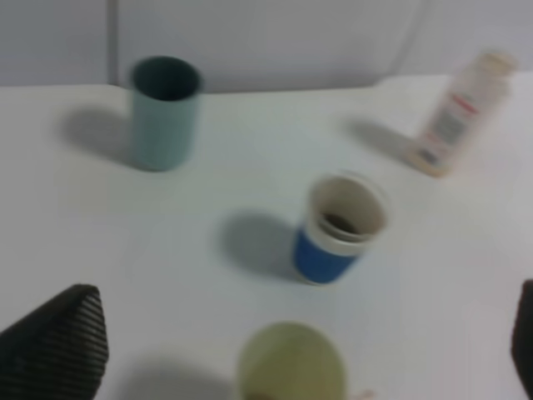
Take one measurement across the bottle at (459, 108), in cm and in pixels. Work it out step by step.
True span ~ 4.8 cm
Endpoints: (444, 96), (480, 124)
Span in pixels = sqrt((480 - 444)**2 + (124 - 96)**2) = 46 px
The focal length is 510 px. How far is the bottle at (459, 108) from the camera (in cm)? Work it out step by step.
Depth = focal length * true span / span in pixels = 510 * 4.8 / 46 = 53.2 cm
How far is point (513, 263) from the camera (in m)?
0.566
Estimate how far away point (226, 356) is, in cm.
40.9
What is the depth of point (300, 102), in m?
0.682
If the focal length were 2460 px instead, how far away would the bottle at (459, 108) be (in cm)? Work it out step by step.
Depth = focal length * true span / span in pixels = 2460 * 4.8 / 46 = 256.7 cm
